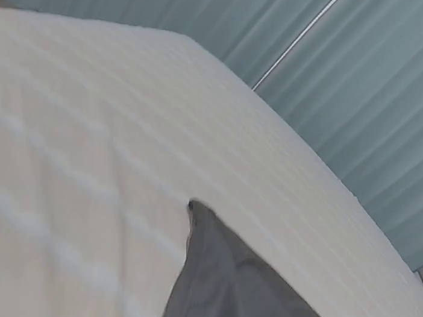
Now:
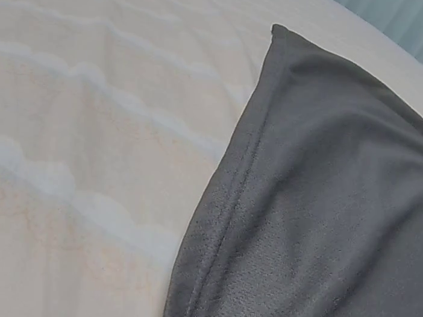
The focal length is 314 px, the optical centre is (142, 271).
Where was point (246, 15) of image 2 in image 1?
[158, 183]
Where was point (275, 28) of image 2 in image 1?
[192, 207]
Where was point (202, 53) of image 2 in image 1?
out of view
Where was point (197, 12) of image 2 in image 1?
[87, 191]
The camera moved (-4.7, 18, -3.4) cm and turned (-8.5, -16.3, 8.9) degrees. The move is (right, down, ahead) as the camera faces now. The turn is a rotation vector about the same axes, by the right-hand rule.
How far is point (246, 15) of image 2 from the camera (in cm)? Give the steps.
Same point in image 1: (158, 183)
Lens distortion: too large to triangulate
Depth by eye ≈ 31.6 cm
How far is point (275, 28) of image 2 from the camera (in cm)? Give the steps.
Same point in image 1: (192, 207)
Lens distortion: too large to triangulate
Depth by eye ≈ 30.3 cm
